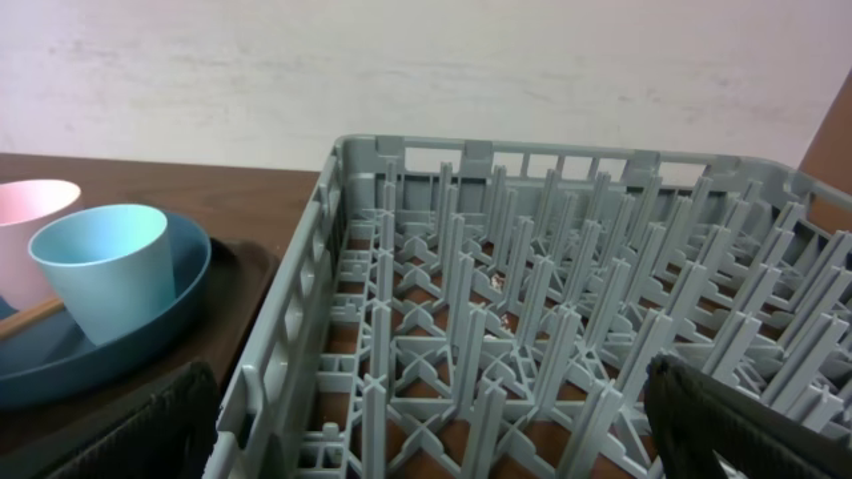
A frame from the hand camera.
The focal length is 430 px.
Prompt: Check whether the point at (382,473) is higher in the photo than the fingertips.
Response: Nope

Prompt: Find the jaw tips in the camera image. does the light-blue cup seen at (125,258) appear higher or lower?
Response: Higher

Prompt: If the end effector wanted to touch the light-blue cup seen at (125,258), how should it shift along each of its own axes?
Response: Left 0.184 m, down 0.051 m, forward 0.162 m

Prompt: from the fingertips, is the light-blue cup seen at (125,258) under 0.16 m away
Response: Nope

